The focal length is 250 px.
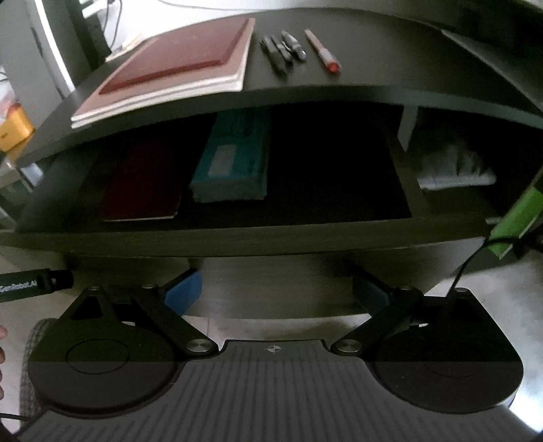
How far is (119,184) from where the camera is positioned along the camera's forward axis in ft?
1.126

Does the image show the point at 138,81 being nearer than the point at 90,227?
Yes

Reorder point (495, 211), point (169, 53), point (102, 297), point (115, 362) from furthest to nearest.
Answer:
point (495, 211)
point (169, 53)
point (102, 297)
point (115, 362)

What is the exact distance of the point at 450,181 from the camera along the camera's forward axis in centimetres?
39.8

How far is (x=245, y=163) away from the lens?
292 mm

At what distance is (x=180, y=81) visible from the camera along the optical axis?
0.183 meters

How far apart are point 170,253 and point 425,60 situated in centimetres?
33.0

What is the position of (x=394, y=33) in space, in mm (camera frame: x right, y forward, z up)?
(189, 298, 297)

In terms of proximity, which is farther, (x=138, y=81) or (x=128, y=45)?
(x=128, y=45)

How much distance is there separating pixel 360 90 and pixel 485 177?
406mm

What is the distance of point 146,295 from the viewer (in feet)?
0.263

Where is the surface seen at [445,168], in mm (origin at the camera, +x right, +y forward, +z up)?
(323, 405, 94)

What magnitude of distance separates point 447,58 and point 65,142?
50.9 centimetres

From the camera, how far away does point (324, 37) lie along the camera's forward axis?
0.891 feet

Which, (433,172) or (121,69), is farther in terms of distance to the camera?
(433,172)

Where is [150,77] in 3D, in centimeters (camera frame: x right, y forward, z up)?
(-12.5, 19.8, 13.6)

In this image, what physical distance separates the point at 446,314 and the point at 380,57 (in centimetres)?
26.9

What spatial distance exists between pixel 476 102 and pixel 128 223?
44.1cm

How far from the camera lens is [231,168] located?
29.0cm

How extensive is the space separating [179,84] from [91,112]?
0.336ft

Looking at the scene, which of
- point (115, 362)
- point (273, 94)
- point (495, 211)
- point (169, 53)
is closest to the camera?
point (115, 362)

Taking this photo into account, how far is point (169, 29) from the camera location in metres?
0.477

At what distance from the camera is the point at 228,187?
0.930 feet
